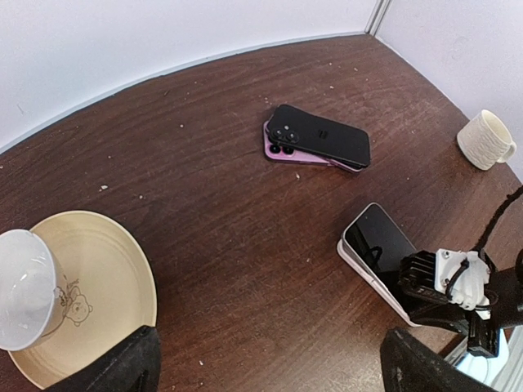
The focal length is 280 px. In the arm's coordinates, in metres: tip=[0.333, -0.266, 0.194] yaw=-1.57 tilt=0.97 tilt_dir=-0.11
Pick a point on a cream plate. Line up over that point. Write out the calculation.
Cream plate: pixel (111, 291)
Going straight down, the gripper lands at: (243, 350)
Gap right in the picture ≈ -0.142 m
Gap up in the picture ≈ 0.044 m
Picture right, in the arm's axes = (cos(yaw), sin(yaw)) = (cos(-1.57), sin(-1.57)) = (0.001, -1.000)
Picture up, in the arm's axes = (-sin(yaw), cos(yaw)) = (1.000, 0.001)
Move = gap right * picture right + gap up * picture up = -0.142 * (0.001, -1.000) + 0.044 * (1.000, 0.001) = (0.044, 0.142) m
Goal = tip + move = (0.333, -0.266) + (0.044, 0.142) = (0.377, -0.124) m
Distance to move = sqrt(0.044^2 + 0.142^2) = 0.149 m
Lined up already (within 0.02 m)? 0.149 >= 0.02, so no
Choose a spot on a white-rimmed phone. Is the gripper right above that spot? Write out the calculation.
White-rimmed phone: pixel (373, 245)
Going straight down, the gripper lands at: (243, 350)
Gap right in the picture ≈ 0.143 m
Gap up in the picture ≈ 0.112 m
Picture right, in the arm's axes = (cos(yaw), sin(yaw)) = (cos(-1.57), sin(-1.57)) = (0.001, -1.000)
Picture up, in the arm's axes = (-sin(yaw), cos(yaw)) = (1.000, 0.001)
Move = gap right * picture right + gap up * picture up = 0.143 * (0.001, -1.000) + 0.112 * (1.000, 0.001) = (0.112, -0.143) m
Goal = tip + move = (0.333, -0.266) + (0.112, -0.143) = (0.445, -0.409) m
Distance to move = sqrt(0.112^2 + (-0.143)^2) = 0.182 m
Lined up (within 0.02 m)? 0.182 >= 0.02, so no
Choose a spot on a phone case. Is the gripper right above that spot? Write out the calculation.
Phone case: pixel (329, 139)
Going straight down, the gripper lands at: (243, 350)
Gap right in the picture ≈ 0.105 m
Gap up in the picture ≈ 0.265 m
Picture right, in the arm's axes = (cos(yaw), sin(yaw)) = (cos(-1.57), sin(-1.57)) = (0.001, -1.000)
Picture up, in the arm's axes = (-sin(yaw), cos(yaw)) = (1.000, 0.001)
Move = gap right * picture right + gap up * picture up = 0.105 * (0.001, -1.000) + 0.265 * (1.000, 0.001) = (0.265, -0.105) m
Goal = tip + move = (0.333, -0.266) + (0.265, -0.105) = (0.598, -0.371) m
Distance to move = sqrt(0.265^2 + (-0.105)^2) = 0.285 m
Lined up (within 0.02 m)? 0.285 >= 0.02, so no
